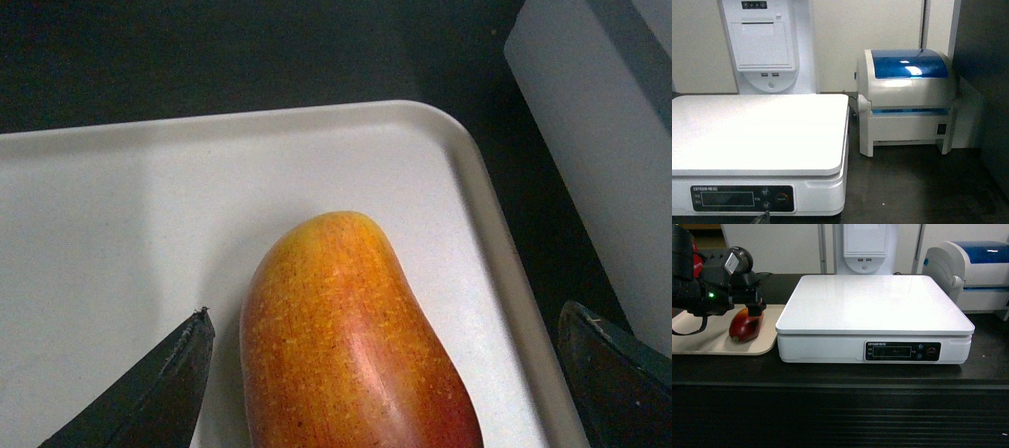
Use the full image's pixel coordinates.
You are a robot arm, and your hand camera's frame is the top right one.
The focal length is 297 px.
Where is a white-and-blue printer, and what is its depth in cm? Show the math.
Location: (905, 98)
Edge pixels: (858, 103), (959, 100)
Size in pixels = sqrt((959 - 858)^2 + (103 - 100)^2) = 101 px
Actual size: about 16.9 cm
Distance from the camera = focal length * actual size / size in pixels = 297 * 16.9 / 101 = 49.7 cm
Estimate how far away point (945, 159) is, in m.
0.540
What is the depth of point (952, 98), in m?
0.491
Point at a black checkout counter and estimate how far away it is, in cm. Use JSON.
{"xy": [914, 194], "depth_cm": 45.2}
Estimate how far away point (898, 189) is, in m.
0.464
